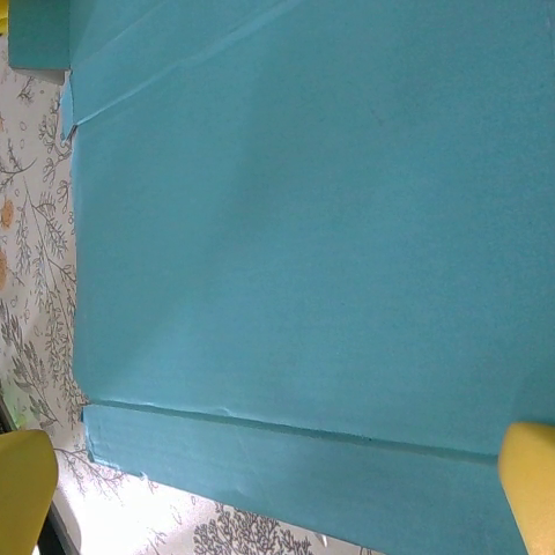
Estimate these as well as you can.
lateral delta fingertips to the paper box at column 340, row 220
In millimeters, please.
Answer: Probably 17 mm to the right.
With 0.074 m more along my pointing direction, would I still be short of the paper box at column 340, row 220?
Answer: No
